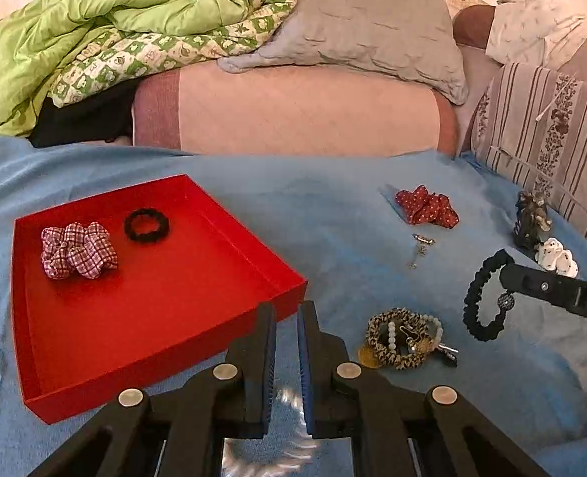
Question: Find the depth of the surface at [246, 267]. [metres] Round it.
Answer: 0.30

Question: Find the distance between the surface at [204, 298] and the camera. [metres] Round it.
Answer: 0.26

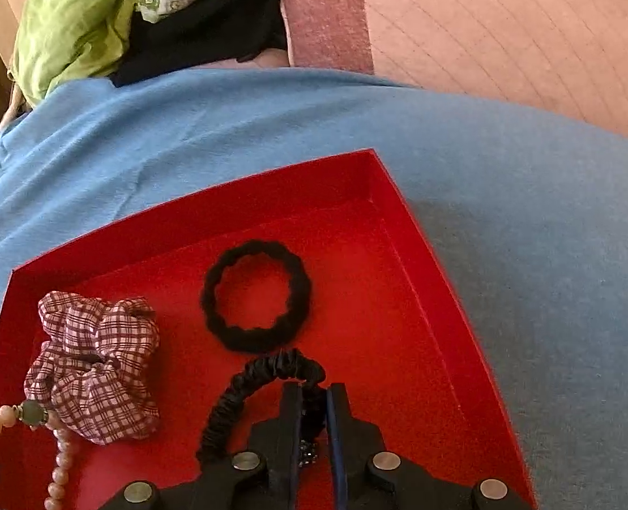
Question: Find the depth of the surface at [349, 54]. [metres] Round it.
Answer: 0.33

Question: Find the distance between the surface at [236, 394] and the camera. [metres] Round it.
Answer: 0.13

